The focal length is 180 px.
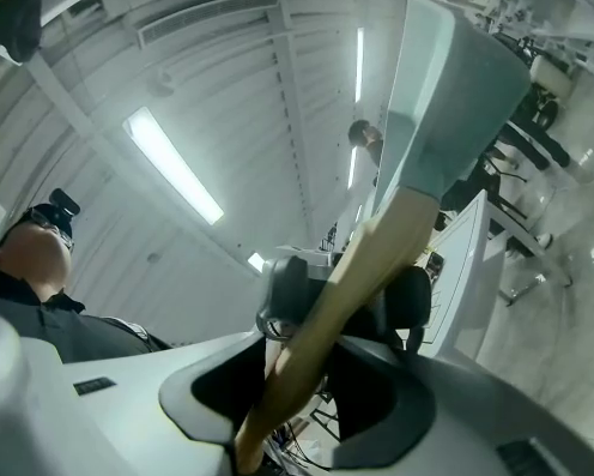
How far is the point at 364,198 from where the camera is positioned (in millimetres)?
5432

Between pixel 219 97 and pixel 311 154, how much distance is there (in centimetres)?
197.3

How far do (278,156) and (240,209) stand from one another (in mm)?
947

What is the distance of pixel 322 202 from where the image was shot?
454.9cm

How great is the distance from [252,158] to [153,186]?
1.25m

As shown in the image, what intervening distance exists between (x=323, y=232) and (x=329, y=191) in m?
1.53

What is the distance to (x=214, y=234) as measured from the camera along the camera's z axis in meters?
2.31

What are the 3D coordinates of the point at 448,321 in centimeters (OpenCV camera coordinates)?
(48.7, 26.5, 44.2)

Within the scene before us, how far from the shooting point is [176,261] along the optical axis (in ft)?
6.46

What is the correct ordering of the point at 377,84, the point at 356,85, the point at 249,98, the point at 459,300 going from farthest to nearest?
1. the point at 377,84
2. the point at 356,85
3. the point at 249,98
4. the point at 459,300

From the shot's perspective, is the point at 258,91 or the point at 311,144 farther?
the point at 311,144

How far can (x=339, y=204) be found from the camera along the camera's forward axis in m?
5.58

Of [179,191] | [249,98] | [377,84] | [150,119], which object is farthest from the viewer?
[377,84]

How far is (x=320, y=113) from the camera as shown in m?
2.68

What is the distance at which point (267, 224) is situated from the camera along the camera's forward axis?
3233mm

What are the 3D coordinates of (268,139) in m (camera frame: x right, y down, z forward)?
(-0.371, -1.293, 2.220)

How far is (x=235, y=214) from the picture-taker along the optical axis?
96.59 inches

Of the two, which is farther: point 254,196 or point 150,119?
point 254,196

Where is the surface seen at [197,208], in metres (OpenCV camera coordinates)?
(-0.889, -0.272, 1.494)

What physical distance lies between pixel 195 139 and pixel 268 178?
49.58 inches

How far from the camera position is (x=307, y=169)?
9.641ft

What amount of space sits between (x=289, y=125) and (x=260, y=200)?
3.874 feet
